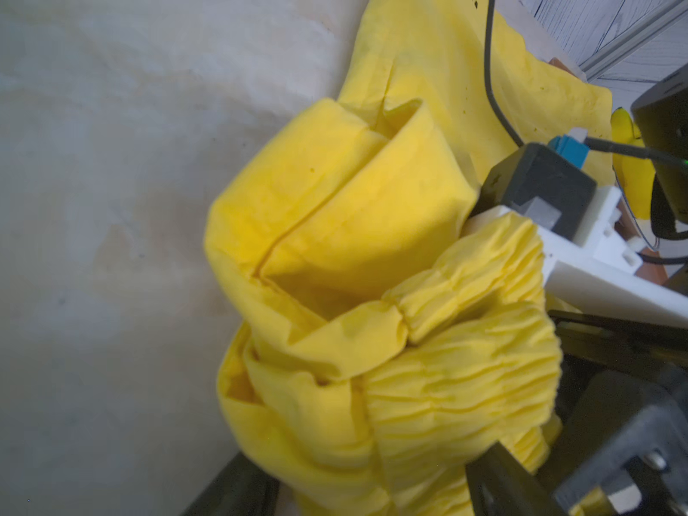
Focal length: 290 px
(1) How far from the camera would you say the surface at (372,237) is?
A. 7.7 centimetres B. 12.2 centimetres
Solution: A
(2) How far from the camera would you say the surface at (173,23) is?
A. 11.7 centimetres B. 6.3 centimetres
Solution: A
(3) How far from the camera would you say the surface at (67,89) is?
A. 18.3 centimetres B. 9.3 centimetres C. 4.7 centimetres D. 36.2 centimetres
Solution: B
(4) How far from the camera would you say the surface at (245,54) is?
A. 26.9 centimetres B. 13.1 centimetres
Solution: B
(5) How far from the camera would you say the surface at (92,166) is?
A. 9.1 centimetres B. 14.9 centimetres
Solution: A
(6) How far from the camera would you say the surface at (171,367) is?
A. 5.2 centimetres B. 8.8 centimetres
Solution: B
